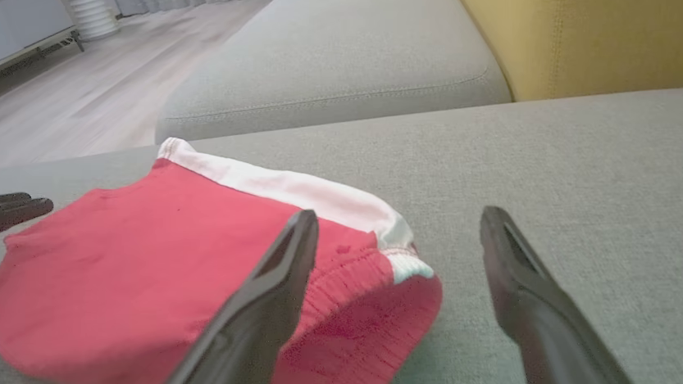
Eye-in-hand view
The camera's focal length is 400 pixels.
which of the point at 667,206 and the point at 134,101 does the camera see from farther away
Looking at the point at 667,206 and the point at 134,101, the one further back is the point at 134,101.
How far off is the point at 367,313 from whoever took this picture? Roughly is fine.
The point at 367,313 sits 161 mm from the camera.
What depth does the camera see the point at 211,40 at? Roughly is fine.
The camera is separated from the point at 211,40 by 2486 mm.
Please tell me the depth of the point at 499,20 as seen from the camera. Roughly is fine.
In this image, the depth of the point at 499,20 is roughly 621 mm.
In this picture, how far from the camera is the point at 88,44? Roughly is fine.
From the viewpoint of this photo, the point at 88,44 is 3078 mm away.
